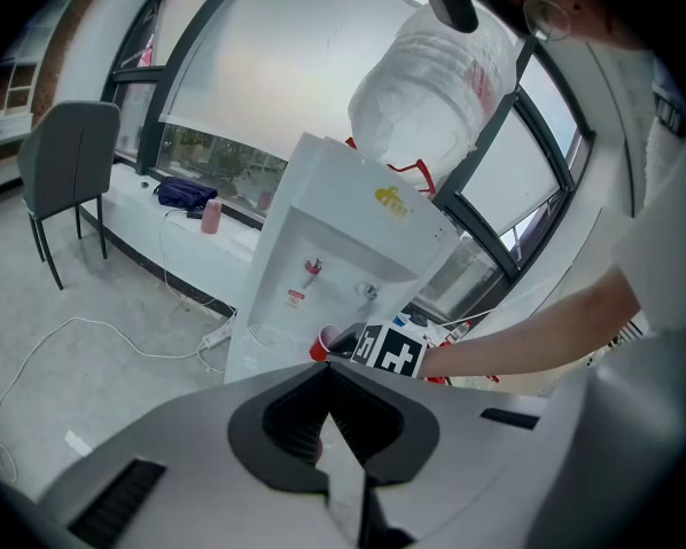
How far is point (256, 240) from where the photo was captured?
76.3 cm

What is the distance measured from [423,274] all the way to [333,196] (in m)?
0.199

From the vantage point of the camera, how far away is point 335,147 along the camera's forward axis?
18.3 centimetres

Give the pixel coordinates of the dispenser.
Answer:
(335, 235)

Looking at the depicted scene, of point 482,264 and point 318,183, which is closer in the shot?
point 318,183

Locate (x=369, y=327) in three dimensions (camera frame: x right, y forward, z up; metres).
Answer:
(0.036, 0.221, -0.069)

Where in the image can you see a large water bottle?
(433,80)

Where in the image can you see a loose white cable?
(78, 321)

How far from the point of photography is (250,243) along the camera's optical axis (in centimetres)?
71.9

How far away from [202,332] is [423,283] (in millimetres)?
899

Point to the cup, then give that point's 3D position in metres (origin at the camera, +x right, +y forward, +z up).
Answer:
(321, 346), at (-0.042, 0.330, -0.145)

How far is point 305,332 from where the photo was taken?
15.41 inches

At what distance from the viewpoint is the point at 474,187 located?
0.820 meters

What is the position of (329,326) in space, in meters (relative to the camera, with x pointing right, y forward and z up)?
(-0.028, 0.370, -0.114)

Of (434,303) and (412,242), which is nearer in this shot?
(412,242)

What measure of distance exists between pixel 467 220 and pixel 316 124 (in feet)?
2.994

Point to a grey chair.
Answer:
(69, 166)

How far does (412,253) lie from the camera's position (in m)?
0.262

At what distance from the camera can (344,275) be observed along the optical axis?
31.7cm

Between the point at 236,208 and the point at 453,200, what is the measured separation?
1.137m

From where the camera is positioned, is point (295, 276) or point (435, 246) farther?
point (295, 276)

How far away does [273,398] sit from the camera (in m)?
0.061
